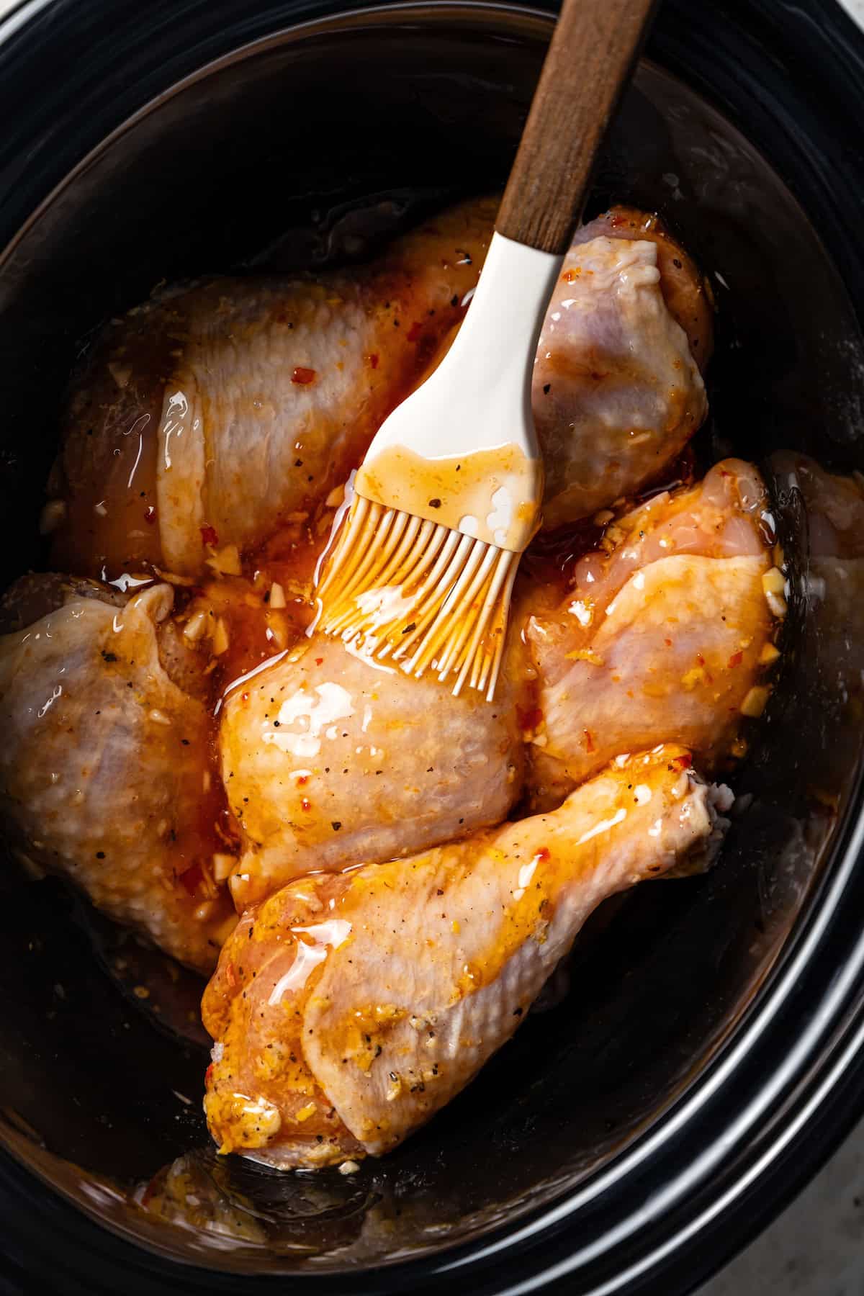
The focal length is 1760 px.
Would a 10 centimeters slot accommodate the silicone brush head at pixel [448, 494] widthwise? Yes or no?
=> yes
How big is the silicone brush head at pixel [448, 494] along its longest side (centimeters)? Use a full sentence.
=> The object referred to as the silicone brush head at pixel [448, 494] is roughly 9.5 centimeters long.
Tell me the distance from the camera to the silicone brush head at pixel [448, 494]. (Unit: centimeters) Use a full sentence.
=> The distance from the camera to the silicone brush head at pixel [448, 494] is 38.5 centimeters.
